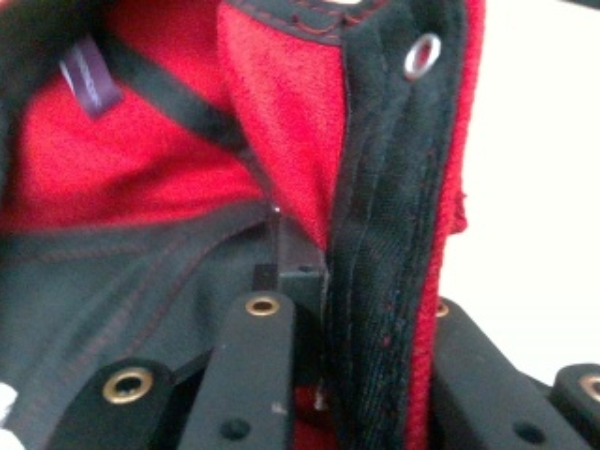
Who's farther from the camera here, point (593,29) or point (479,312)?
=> point (593,29)
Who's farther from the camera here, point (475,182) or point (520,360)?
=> point (475,182)
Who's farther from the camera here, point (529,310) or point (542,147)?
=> point (542,147)
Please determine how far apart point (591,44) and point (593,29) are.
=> ~2.5 cm
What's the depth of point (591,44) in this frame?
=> ~32.5 cm
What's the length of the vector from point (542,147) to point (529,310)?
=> ~11.5 cm
